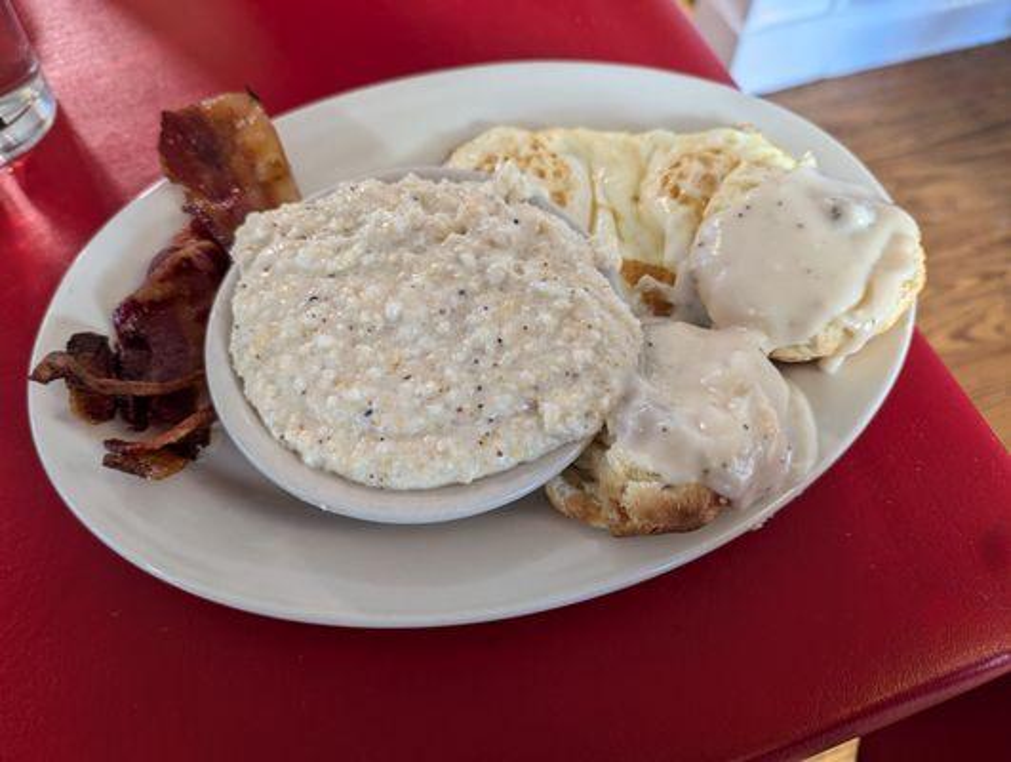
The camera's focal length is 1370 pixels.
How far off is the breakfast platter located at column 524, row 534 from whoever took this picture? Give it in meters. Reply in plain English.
Relative to the camera, the breakfast platter located at column 524, row 534 sits at a depth of 0.453 m.
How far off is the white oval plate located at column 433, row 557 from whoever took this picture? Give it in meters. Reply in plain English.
Relative to the camera, the white oval plate located at column 433, row 557 sits at a depth of 0.449 m.
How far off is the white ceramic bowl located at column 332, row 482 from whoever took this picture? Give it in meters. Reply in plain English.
Relative to the camera, the white ceramic bowl located at column 332, row 482 sits at a depth of 0.438 m.
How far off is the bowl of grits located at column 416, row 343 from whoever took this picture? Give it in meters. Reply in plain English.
Relative to the camera, the bowl of grits located at column 416, row 343 sits at a depth of 0.451 m.
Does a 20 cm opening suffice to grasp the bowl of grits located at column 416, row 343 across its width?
yes
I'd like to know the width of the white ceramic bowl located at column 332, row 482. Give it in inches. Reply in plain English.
The width across the white ceramic bowl located at column 332, row 482 works out to 4.6 in.
